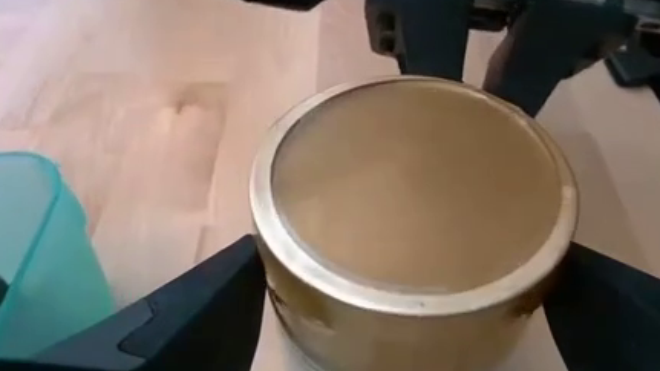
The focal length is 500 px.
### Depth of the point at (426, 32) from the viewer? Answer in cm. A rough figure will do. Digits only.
13

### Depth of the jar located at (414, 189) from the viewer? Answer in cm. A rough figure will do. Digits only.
9

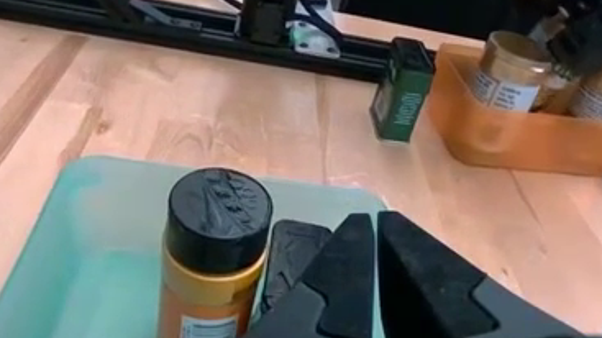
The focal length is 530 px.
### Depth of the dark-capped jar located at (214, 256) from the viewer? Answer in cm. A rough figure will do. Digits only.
22

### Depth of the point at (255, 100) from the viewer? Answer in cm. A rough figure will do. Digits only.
51

